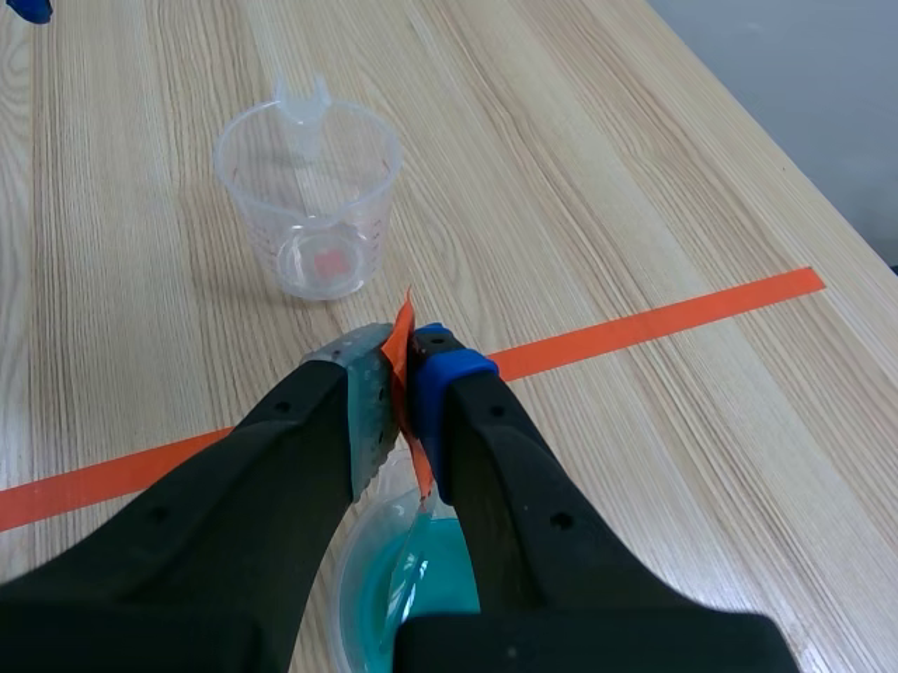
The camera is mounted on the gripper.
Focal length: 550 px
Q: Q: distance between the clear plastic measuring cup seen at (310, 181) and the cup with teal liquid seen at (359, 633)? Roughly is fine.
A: 28 centimetres
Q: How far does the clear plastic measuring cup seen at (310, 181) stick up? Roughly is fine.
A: 8 centimetres
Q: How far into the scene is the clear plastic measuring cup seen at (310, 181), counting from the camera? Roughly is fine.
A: 38 centimetres
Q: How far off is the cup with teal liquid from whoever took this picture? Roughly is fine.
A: 24 centimetres
